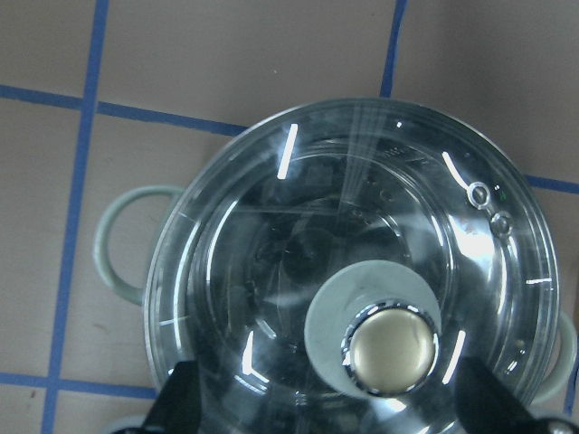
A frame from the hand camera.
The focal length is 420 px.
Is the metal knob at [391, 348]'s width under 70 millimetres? yes
